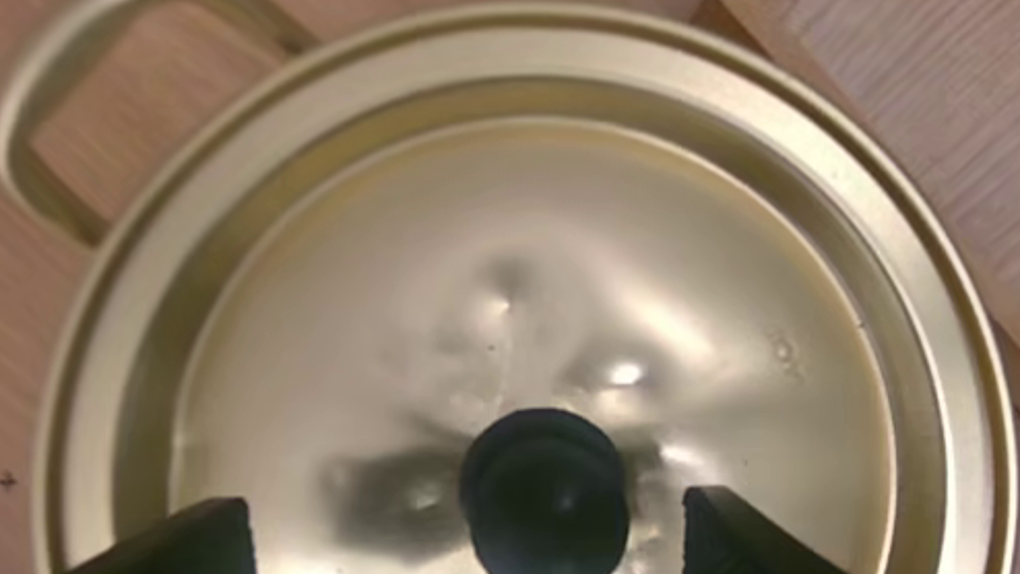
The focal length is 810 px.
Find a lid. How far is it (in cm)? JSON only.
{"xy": [482, 213], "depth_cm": 14.1}
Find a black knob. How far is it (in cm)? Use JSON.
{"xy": [537, 527], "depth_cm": 11.9}
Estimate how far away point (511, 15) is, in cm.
13.6
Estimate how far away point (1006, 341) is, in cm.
20.1
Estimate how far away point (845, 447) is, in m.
0.145
